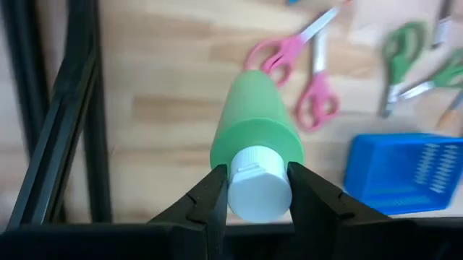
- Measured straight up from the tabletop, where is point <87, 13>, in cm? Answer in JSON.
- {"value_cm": 1.8}
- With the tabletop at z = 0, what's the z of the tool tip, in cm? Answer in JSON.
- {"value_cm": 19.3}
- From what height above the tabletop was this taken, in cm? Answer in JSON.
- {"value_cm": 28.4}
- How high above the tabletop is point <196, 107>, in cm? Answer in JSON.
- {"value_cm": 0.0}
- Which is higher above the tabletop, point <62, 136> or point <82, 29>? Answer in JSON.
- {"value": "point <62, 136>"}
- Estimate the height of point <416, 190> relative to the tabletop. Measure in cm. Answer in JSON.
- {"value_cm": 2.3}
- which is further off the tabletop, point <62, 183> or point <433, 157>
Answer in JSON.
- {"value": "point <62, 183>"}
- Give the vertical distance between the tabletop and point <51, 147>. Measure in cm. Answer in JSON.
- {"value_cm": 9.9}
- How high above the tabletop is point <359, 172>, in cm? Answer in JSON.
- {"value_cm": 3.3}
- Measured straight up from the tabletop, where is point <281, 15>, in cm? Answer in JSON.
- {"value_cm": 0.0}
